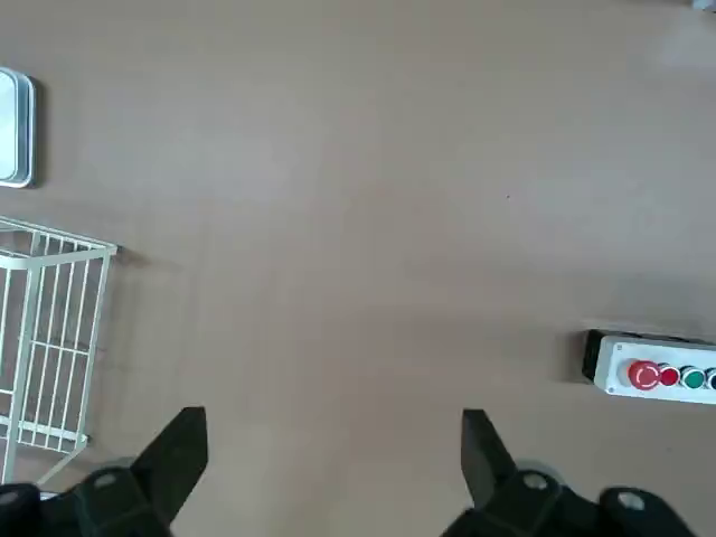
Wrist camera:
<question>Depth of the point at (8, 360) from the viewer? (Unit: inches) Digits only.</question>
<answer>25.0</answer>
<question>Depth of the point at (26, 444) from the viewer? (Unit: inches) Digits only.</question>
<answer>25.6</answer>
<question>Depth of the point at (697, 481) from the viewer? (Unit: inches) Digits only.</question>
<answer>25.7</answer>
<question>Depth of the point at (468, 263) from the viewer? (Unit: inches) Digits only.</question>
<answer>24.0</answer>
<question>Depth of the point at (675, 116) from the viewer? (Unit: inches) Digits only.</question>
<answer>22.7</answer>
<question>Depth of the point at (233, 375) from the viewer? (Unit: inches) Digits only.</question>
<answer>25.0</answer>
